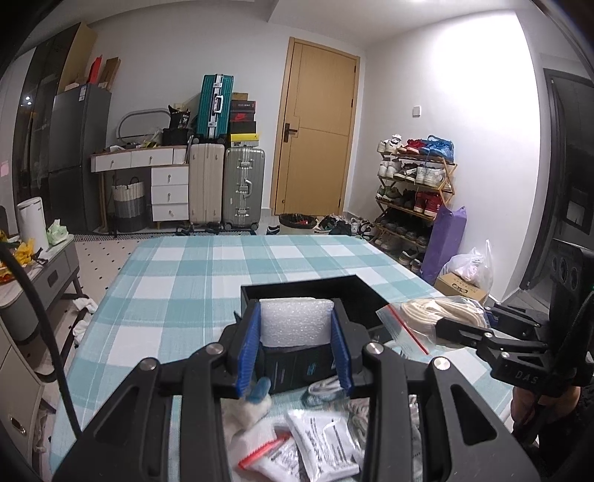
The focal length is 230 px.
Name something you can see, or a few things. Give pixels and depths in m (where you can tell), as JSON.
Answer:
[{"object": "white foam block", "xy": [294, 321], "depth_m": 0.111}, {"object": "open black box", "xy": [327, 289], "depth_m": 0.325}, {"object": "white cable", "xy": [327, 388]}]

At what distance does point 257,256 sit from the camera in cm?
53.9

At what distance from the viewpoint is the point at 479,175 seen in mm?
1132

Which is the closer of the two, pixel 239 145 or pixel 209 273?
pixel 209 273

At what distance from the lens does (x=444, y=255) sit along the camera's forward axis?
130.8 cm

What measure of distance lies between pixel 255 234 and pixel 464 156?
6.062 feet

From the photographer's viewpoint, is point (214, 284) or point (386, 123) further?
point (386, 123)

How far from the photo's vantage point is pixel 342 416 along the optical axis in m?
0.185

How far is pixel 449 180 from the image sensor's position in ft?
4.283

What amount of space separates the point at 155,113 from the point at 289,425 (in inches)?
97.03

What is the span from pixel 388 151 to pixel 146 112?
2.286 m

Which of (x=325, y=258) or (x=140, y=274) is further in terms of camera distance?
(x=325, y=258)

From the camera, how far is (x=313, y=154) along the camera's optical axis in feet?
8.150

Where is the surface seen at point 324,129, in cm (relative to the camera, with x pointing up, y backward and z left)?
(136.0, -239.9, -33.8)

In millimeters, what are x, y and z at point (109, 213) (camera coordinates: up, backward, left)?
(324, -1634, 1787)

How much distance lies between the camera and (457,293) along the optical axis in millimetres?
1014

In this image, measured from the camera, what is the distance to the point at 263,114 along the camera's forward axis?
2098 millimetres

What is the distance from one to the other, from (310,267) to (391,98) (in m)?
2.330
